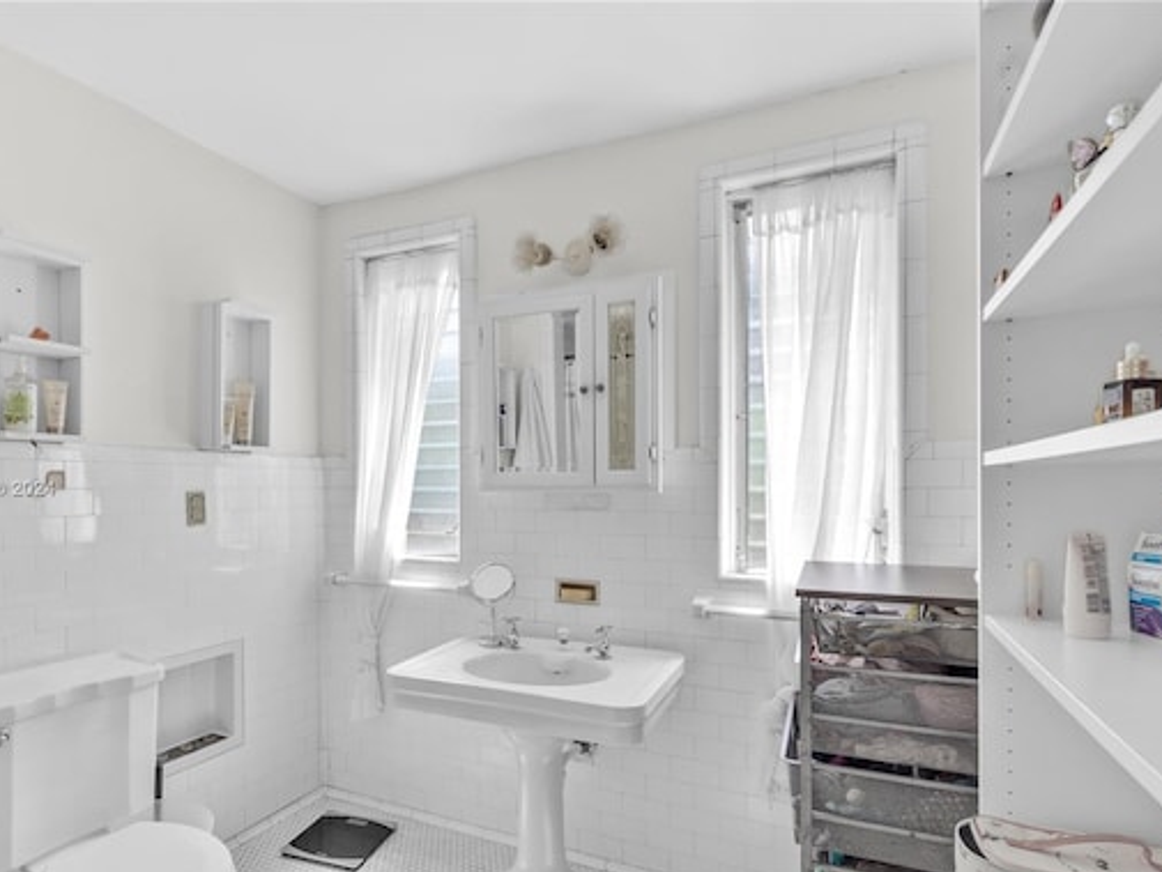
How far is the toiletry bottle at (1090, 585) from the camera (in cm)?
110.6
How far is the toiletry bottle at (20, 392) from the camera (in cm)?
199.1
